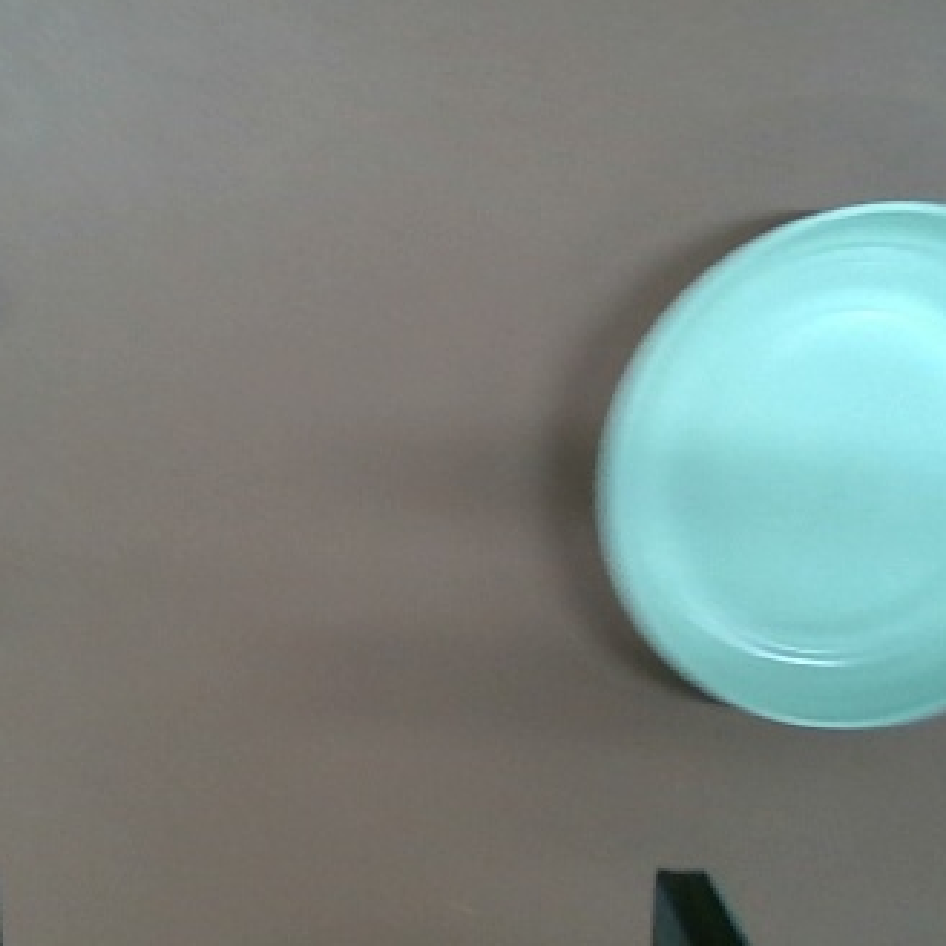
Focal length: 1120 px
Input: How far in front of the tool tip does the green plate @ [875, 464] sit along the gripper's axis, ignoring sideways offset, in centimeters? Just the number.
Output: 26.5
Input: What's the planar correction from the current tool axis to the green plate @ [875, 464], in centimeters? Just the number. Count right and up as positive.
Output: [+19.1, +3.9]
